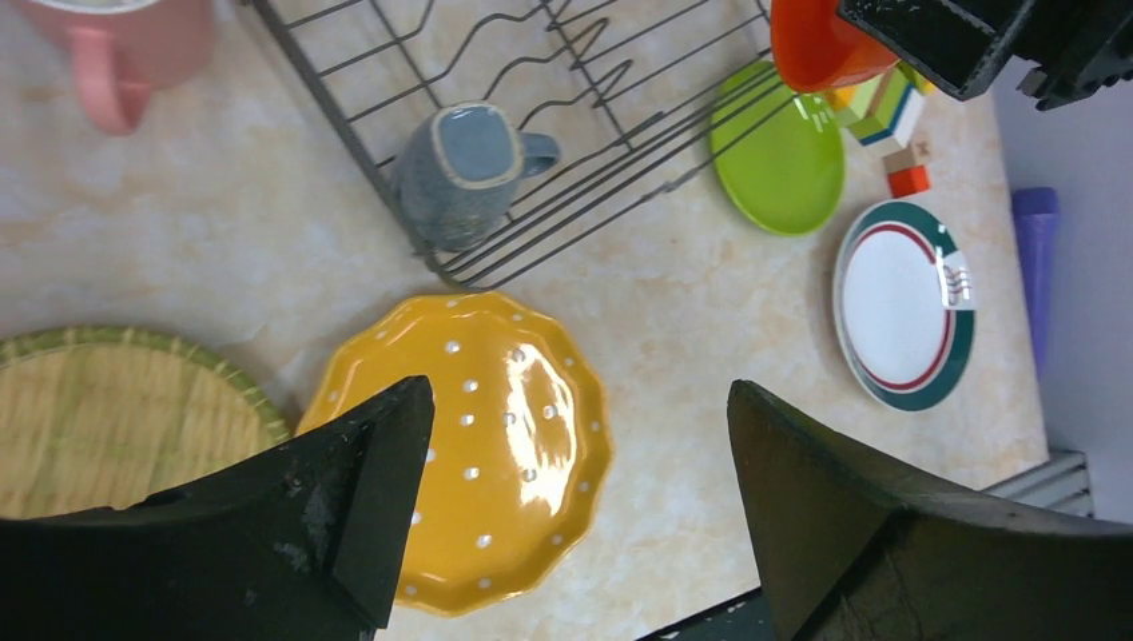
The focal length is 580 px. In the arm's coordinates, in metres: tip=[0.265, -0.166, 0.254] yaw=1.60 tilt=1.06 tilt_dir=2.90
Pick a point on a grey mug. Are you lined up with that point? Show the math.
Grey mug: at (461, 167)
Spot straight below the gripper: (413, 394)
Gap right in the picture ≈ -0.003 m
Gap up in the picture ≈ 0.105 m
Picture right, in the arm's axes = (cos(yaw), sin(yaw)) = (cos(1.60), sin(1.60)) = (-0.029, 1.000)
Picture up, in the arm's axes = (-sin(yaw), cos(yaw)) = (-1.000, -0.029)
Move = gap right × picture right + gap up × picture up = -0.003 × (-0.029, 1.000) + 0.105 × (-1.000, -0.029) = (-0.105, -0.006) m
Target = tip + move = (0.265, -0.166) + (-0.105, -0.006) = (0.160, -0.172) m
Length of the move = √((-0.105)² + (-0.006)²) = 0.105 m
Lined up (within 0.02 m)? 0.105 ≥ 0.02, so no
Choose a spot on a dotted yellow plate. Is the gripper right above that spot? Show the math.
Dotted yellow plate: at (495, 441)
Spot straight below the gripper: (413, 394)
Gap right in the picture ≈ 0.051 m
Gap up in the picture ≈ -0.030 m
Picture right, in the arm's axes = (cos(yaw), sin(yaw)) = (cos(1.60), sin(1.60)) = (-0.029, 1.000)
Picture up, in the arm's axes = (-sin(yaw), cos(yaw)) = (-1.000, -0.029)
Move = gap right × picture right + gap up × picture up = 0.051 × (-0.029, 1.000) + (-0.030) × (-1.000, -0.029) = (0.029, 0.052) m
Target = tip + move = (0.265, -0.166) + (0.029, 0.052) = (0.294, -0.114) m
Length of the move = √(0.029² + 0.052²) = 0.060 m
Lined up (within 0.02 m)? 0.060 ≥ 0.02, so no
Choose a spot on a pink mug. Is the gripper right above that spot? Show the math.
Pink mug: at (127, 47)
Spot straight below the gripper: (413, 394)
Gap right in the picture ≈ -0.141 m
Gap up in the picture ≈ 0.147 m
Picture right, in the arm's axes = (cos(yaw), sin(yaw)) = (cos(1.60), sin(1.60)) = (-0.029, 1.000)
Picture up, in the arm's axes = (-sin(yaw), cos(yaw)) = (-1.000, -0.029)
Move = gap right × picture right + gap up × picture up = -0.141 × (-0.029, 1.000) + 0.147 × (-1.000, -0.029) = (-0.143, -0.145) m
Target = tip + move = (0.265, -0.166) + (-0.143, -0.145) = (0.122, -0.311) m
Length of the move = √((-0.143)² + (-0.145)²) = 0.204 m
Lined up (within 0.02 m)? 0.204 ≥ 0.02, so no
